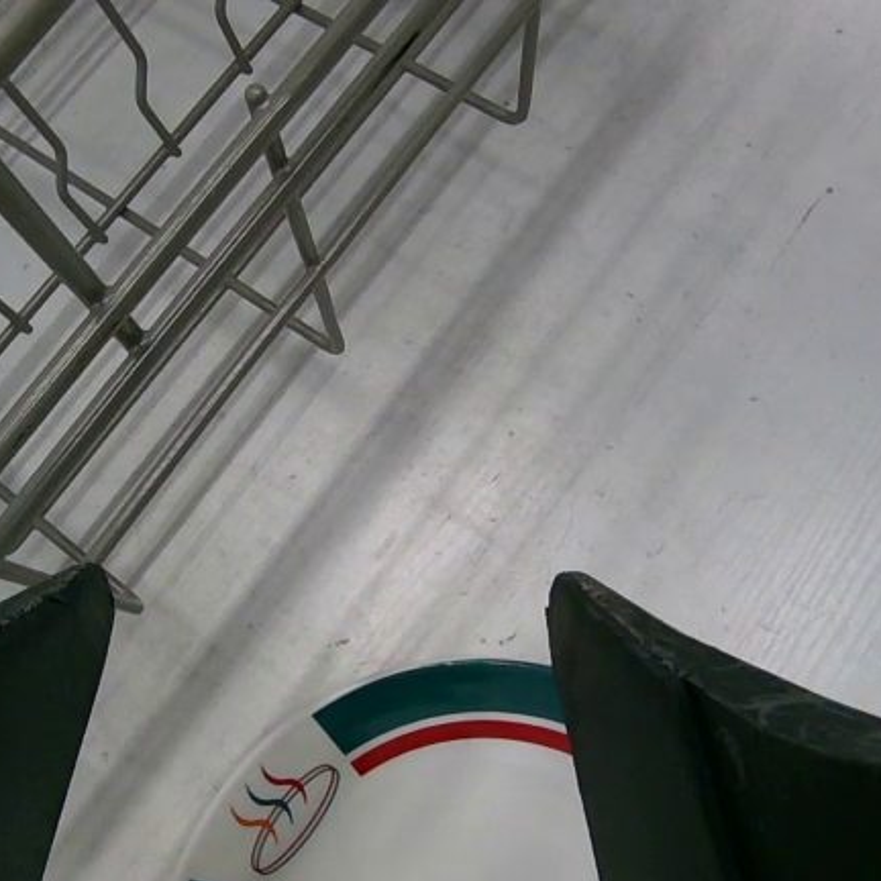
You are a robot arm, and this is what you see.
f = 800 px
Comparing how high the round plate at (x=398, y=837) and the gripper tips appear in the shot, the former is lower.
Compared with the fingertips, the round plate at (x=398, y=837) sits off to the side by 2.0 centimeters to the right.
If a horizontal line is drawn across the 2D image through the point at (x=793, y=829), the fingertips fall above it.
